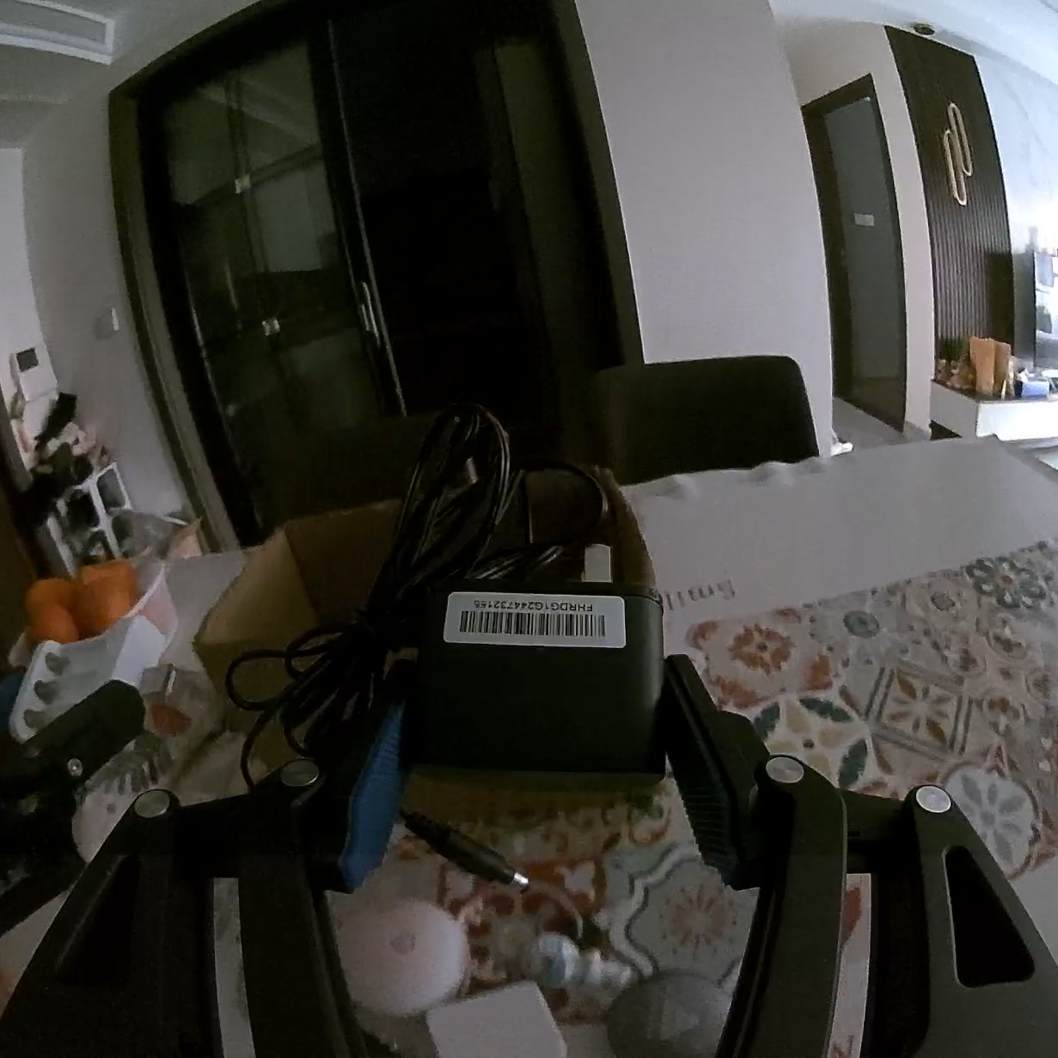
Answer: to be horizontally centred in the photo, the box located at (313, 575) moves right.
direction to move the box located at (313, 575) to reach the black power adapter located at (537, 675), left or right: right
toward the black power adapter located at (537, 675), the camera-relative depth direction for the box located at (313, 575): closer
